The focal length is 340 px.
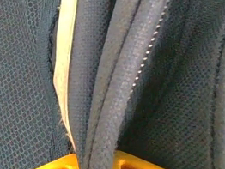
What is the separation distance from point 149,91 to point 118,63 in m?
0.02

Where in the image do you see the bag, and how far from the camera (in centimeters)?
[179,14], 8.3 centimeters

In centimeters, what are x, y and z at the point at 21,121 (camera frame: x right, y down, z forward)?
(-2.8, 1.1, 10.5)

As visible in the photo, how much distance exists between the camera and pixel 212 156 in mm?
76

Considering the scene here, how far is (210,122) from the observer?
0.251 ft

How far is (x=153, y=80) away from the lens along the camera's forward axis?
0.09 m

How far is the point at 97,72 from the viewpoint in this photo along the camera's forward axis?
0.08 m

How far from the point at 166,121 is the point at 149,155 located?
0.01m

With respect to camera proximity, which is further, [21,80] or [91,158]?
[21,80]

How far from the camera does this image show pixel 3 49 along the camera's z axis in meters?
0.11

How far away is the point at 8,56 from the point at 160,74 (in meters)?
0.05

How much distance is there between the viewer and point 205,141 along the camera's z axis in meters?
0.08

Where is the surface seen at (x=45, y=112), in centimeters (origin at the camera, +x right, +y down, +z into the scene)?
(-2.0, 0.8, 10.2)

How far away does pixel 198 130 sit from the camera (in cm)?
7.9

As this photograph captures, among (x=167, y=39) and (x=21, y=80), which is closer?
(x=167, y=39)

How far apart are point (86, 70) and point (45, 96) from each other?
0.03 meters

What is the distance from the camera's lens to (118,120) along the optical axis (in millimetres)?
71
